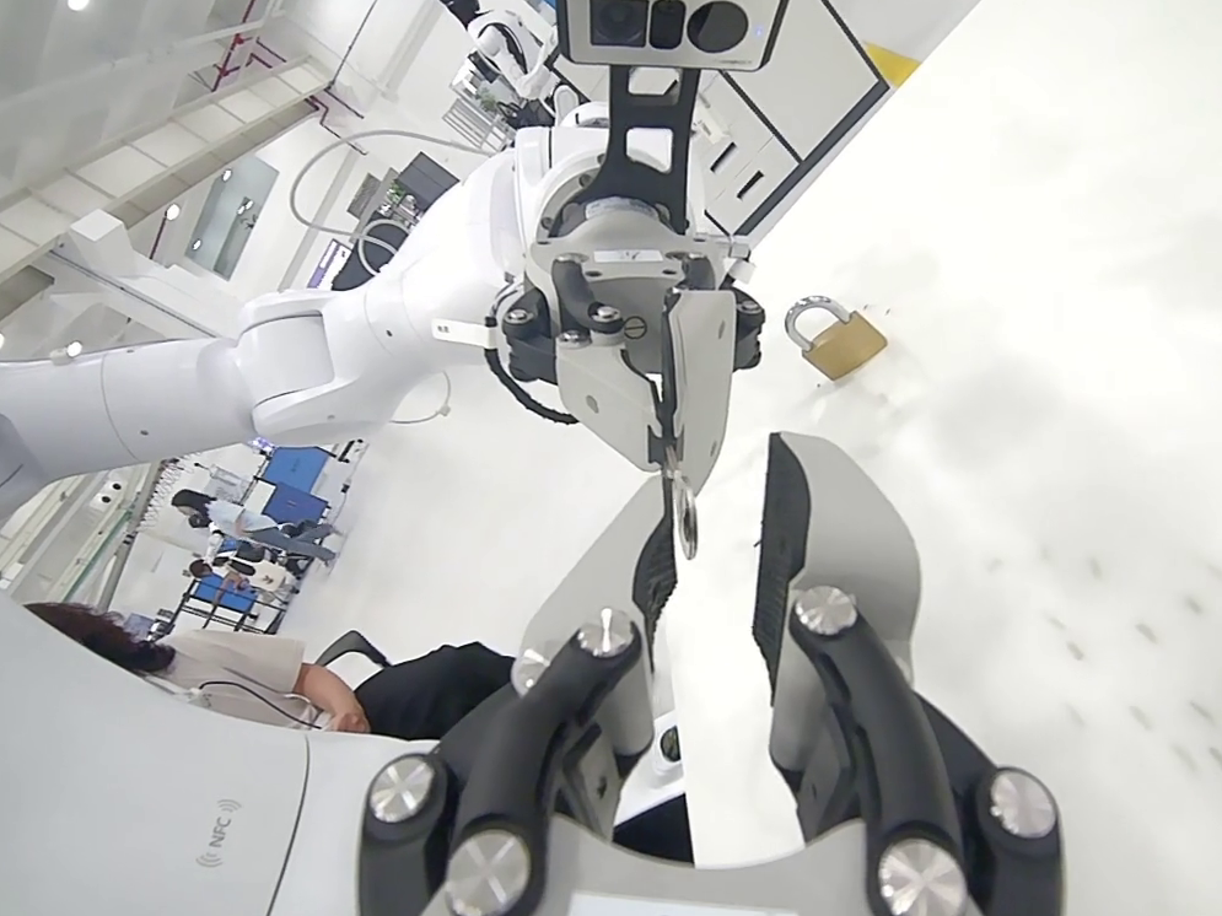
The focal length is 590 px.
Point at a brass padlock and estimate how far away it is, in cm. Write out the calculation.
Pixel: (848, 344)
Endpoints: (806, 358), (851, 313)
Span in pixels = sqrt((851 - 806)^2 + (358 - 313)^2) = 64 px
Physical span ≈ 3.8 cm
Depth = focal length * physical span / span in pixels = 590 * 3.8 / 64 = 35.0 cm
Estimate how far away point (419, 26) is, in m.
4.922
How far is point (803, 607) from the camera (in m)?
0.089
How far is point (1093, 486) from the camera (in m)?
0.231
